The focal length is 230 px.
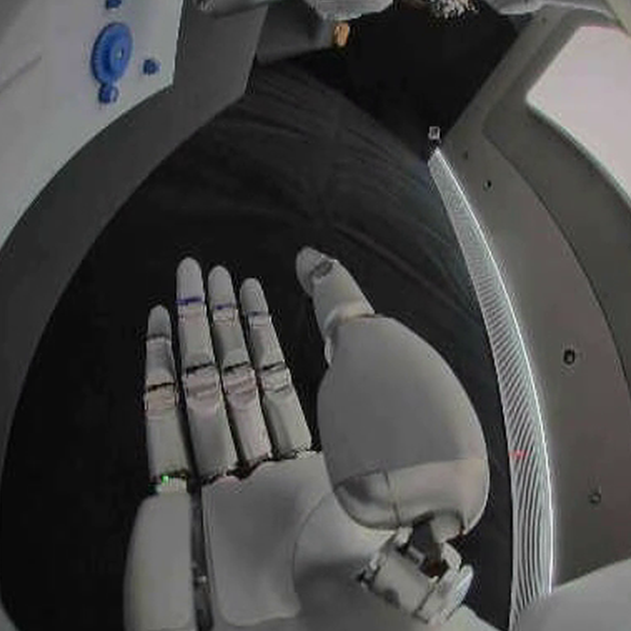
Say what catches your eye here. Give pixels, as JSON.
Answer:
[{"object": "blue disc", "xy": [114, 47]}, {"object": "board", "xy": [22, 144]}]

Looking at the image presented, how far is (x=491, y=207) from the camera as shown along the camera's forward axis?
1.575m

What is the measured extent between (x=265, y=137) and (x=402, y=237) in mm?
865

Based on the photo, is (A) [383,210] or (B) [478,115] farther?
(B) [478,115]

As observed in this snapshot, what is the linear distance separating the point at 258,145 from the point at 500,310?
1.701 metres

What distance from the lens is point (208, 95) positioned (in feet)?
1.293

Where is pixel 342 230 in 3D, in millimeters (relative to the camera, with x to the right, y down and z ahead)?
(116, -298, 954)

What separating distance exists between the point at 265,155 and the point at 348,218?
472 millimetres

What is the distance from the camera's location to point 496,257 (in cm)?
144.8

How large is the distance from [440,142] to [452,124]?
28.0 cm

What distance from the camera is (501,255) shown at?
55.37 inches

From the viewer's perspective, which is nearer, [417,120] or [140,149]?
[140,149]

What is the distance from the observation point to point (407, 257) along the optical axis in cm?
109.3

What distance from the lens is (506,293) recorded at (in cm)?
130.7

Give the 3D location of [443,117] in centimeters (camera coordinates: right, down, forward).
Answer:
(173.3, -218.0, 233.5)

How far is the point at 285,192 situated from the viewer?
35.57 inches

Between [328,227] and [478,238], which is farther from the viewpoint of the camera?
[478,238]

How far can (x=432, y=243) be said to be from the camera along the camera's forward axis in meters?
1.318
